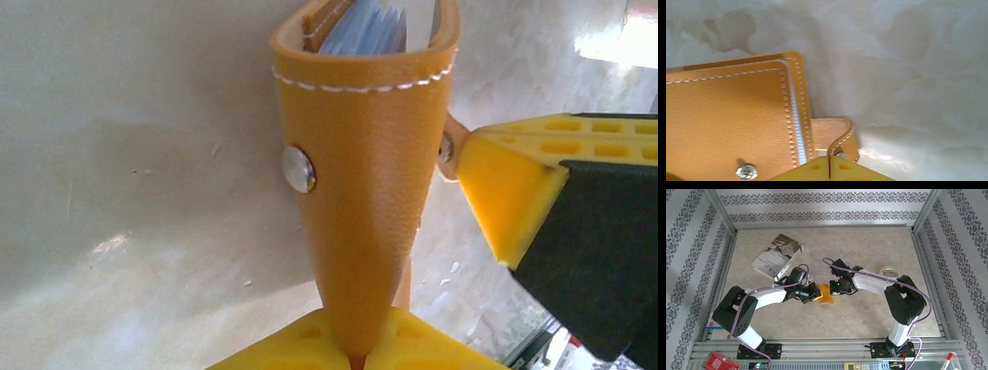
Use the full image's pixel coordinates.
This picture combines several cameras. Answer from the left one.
The in-plane displacement between the gripper axis and the orange wallet at (x=366, y=127) amounts to 1mm to the right and 52mm up.
The arm brings its fingertips to the metal snap stud at (x=299, y=169) by translating the gripper 9mm to the left, 45mm up and 11mm back.
